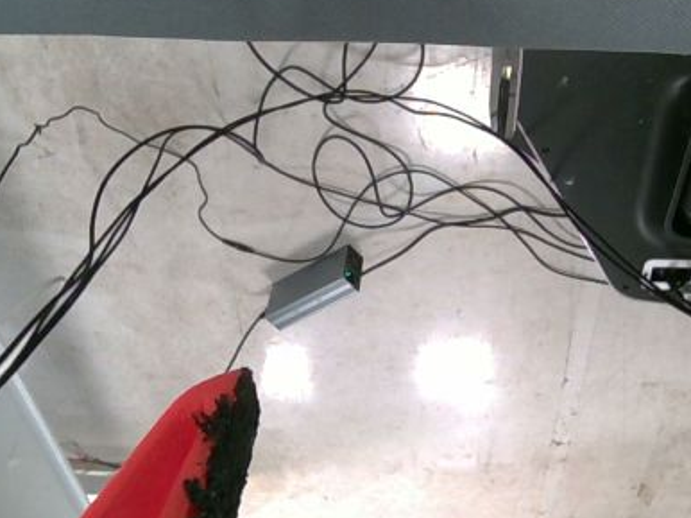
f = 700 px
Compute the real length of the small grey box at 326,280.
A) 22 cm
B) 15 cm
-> A)
